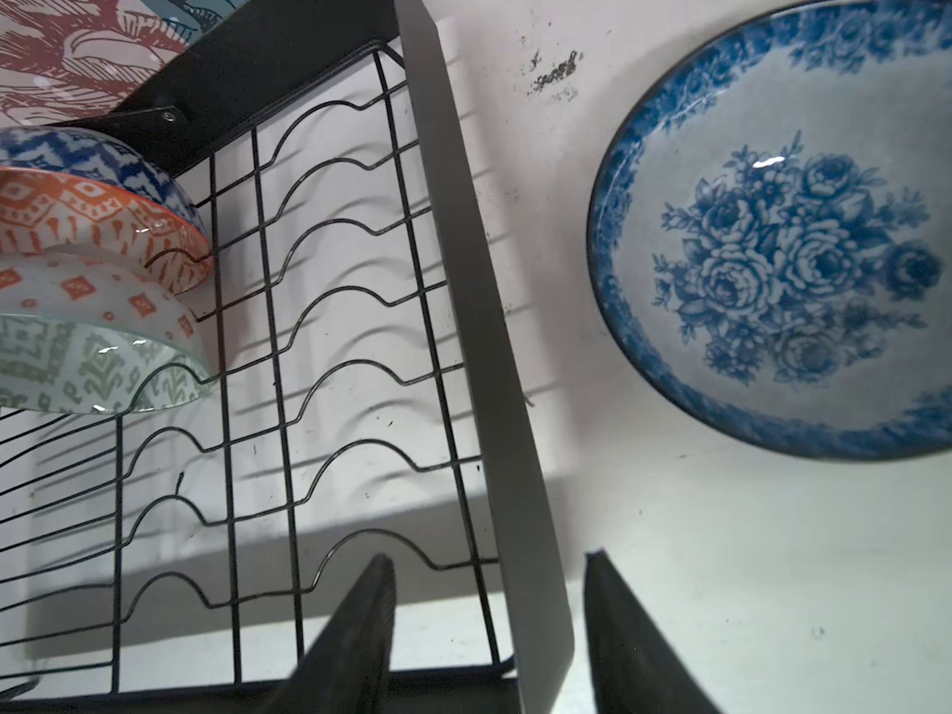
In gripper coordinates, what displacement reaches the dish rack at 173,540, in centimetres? left: 18.0, down: 12.1, forward: 10.6
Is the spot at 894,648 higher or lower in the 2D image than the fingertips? lower
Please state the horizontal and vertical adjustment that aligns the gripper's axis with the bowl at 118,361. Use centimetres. left: 21.6, down: 3.8
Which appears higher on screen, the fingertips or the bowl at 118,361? the bowl at 118,361
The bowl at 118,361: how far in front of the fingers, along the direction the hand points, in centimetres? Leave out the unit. 15.5
